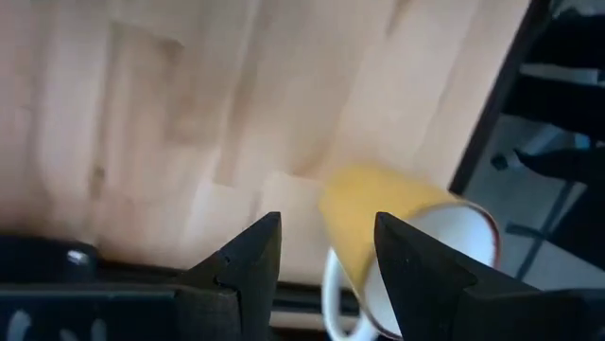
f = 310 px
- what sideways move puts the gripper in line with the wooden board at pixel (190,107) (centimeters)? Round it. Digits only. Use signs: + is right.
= -10
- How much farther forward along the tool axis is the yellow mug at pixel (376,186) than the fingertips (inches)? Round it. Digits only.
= 4
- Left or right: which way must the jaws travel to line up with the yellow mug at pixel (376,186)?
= right
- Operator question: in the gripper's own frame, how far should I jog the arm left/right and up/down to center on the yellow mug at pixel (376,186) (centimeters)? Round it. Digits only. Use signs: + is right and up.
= [4, -3]
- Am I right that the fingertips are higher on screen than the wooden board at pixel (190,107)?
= no
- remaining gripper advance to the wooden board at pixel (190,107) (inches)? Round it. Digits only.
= 5
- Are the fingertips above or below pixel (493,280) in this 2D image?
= above
